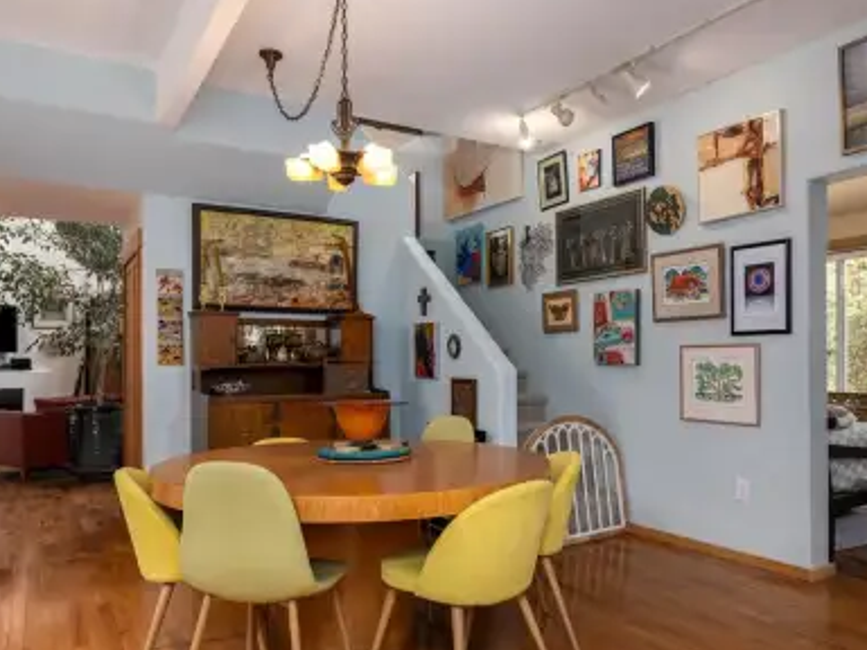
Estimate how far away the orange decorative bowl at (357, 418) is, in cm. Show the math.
Endpoints: (332, 408), (390, 408)
True size: about 24.5 cm
Size in pixels = 390 - 332 = 58 px
Focal length: about 720 px
Distance from the camera = focal length * true size / size in pixels = 720 * 24.5 / 58 = 304.1 cm
